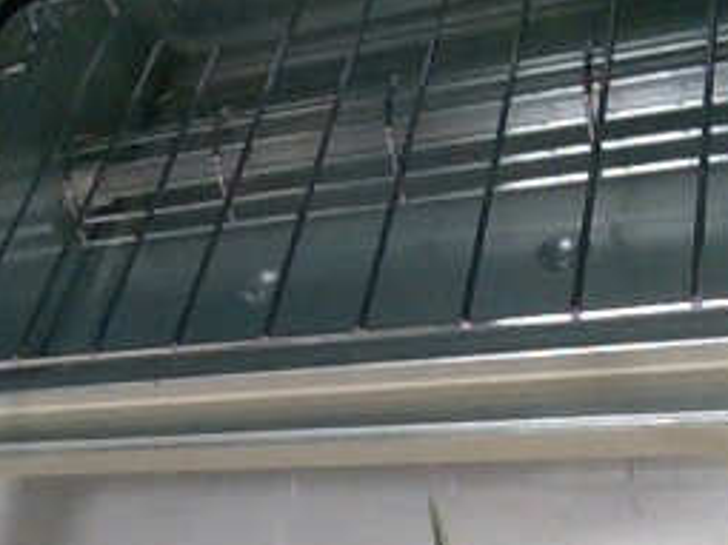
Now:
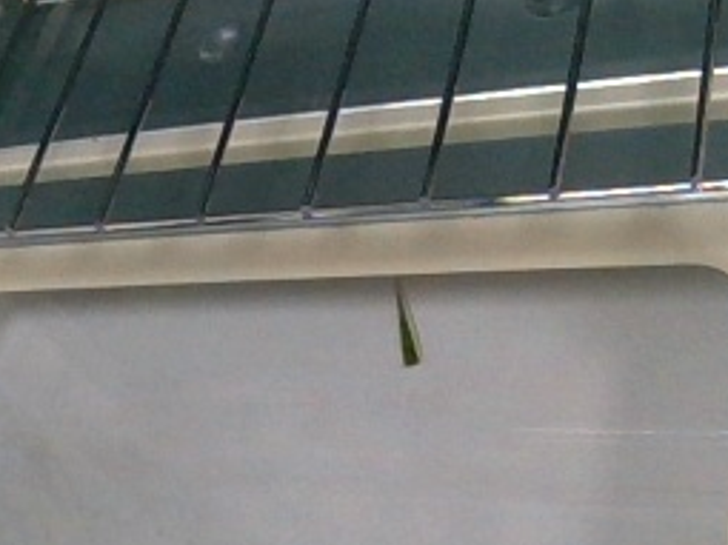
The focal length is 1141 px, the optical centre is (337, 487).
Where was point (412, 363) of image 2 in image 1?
out of view
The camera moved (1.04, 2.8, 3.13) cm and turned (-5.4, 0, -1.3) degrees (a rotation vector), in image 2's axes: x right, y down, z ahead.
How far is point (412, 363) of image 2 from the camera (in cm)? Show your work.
Match in image 1: out of view, so can't triangulate
Depth: about 27.8 cm
